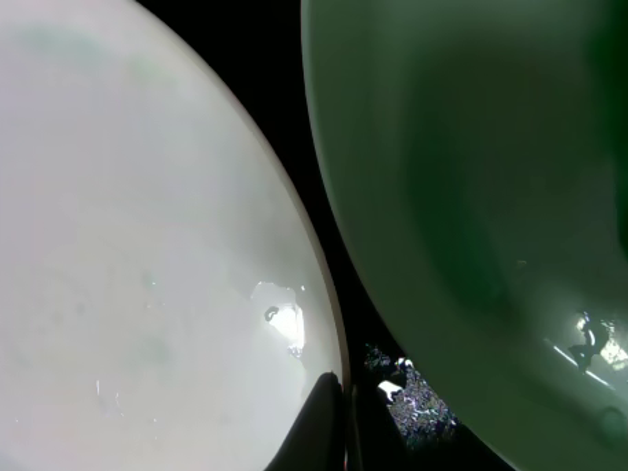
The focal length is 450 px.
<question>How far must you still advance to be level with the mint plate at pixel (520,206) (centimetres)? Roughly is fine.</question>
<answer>roughly 1 cm</answer>
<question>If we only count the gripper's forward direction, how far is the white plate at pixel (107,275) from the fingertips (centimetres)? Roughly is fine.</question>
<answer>roughly 3 cm</answer>
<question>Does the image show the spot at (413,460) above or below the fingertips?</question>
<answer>below</answer>
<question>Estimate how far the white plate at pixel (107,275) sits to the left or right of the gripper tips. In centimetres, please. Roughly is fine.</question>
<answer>6 cm left</answer>
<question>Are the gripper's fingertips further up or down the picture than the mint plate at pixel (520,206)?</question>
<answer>down</answer>
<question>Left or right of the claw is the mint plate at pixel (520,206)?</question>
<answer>right</answer>
